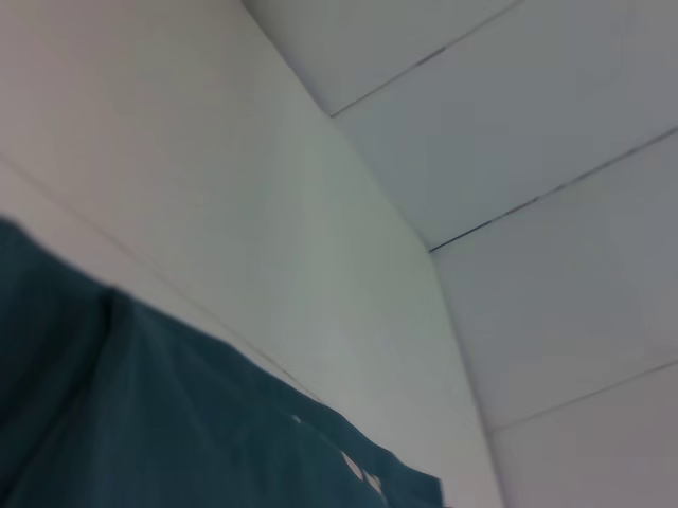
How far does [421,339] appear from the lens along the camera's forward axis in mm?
893

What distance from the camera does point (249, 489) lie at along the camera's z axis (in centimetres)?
37.1

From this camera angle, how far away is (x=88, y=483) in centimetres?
26.2

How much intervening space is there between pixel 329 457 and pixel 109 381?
0.23m

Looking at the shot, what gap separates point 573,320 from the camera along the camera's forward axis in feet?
3.29

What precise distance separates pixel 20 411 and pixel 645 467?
820mm

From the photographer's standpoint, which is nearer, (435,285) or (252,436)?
(252,436)

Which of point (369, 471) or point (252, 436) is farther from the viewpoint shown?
point (369, 471)

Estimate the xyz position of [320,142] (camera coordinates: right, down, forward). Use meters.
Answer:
(-0.015, -0.156, 0.869)

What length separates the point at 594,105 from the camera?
102.8 centimetres

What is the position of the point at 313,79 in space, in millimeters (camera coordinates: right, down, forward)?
(-27, -257, 930)

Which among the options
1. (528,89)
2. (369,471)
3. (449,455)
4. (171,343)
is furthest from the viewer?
(528,89)

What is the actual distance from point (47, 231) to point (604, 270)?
2.948 feet

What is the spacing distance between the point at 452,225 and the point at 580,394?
14.81 inches

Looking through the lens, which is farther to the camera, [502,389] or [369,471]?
[502,389]

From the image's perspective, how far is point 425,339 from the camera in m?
0.91

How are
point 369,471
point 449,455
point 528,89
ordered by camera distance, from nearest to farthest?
1. point 369,471
2. point 449,455
3. point 528,89

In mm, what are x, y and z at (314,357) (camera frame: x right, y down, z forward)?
(-15, 83, 539)

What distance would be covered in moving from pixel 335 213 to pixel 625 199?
55.5 cm

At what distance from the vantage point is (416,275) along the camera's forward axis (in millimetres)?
1038

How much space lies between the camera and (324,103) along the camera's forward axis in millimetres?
958

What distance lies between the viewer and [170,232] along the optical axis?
423 millimetres

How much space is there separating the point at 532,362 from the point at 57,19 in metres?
0.82
